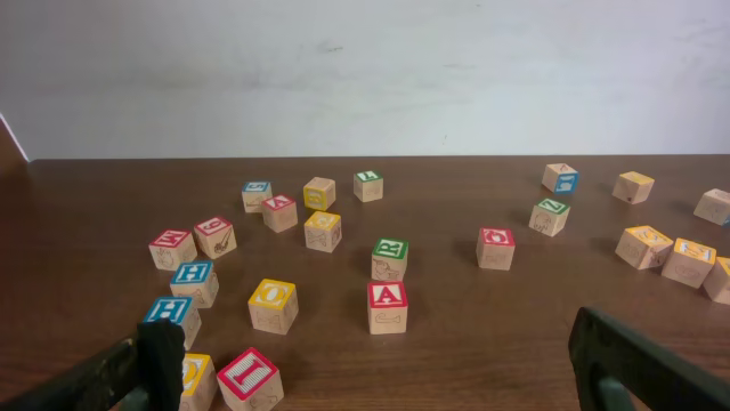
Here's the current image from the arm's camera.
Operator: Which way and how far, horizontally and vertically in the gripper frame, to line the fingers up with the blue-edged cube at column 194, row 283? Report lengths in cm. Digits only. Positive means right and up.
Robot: (-14, -12)
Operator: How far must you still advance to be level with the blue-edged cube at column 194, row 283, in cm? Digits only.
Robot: 18
